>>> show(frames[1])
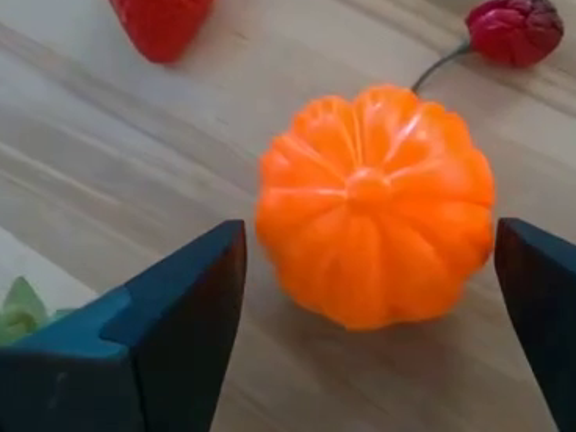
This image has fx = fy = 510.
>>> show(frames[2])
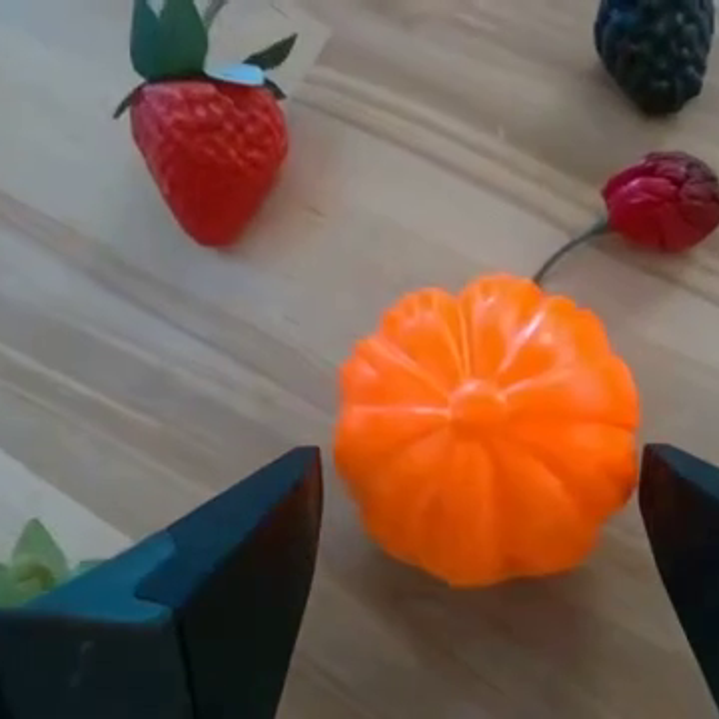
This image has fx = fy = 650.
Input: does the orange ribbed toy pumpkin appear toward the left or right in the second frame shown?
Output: right
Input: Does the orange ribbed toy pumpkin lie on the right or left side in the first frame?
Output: right
